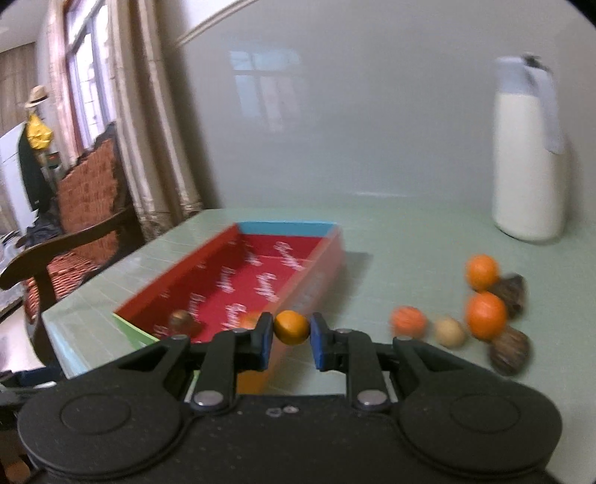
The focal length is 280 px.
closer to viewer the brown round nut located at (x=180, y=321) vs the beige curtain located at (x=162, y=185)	The brown round nut
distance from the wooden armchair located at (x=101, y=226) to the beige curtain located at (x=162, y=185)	24 centimeters
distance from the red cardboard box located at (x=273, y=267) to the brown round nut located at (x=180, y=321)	16 centimeters
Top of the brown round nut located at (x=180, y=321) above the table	3 centimeters
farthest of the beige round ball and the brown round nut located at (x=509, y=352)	The beige round ball
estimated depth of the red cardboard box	39 centimeters
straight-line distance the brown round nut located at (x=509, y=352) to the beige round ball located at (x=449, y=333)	6 centimeters
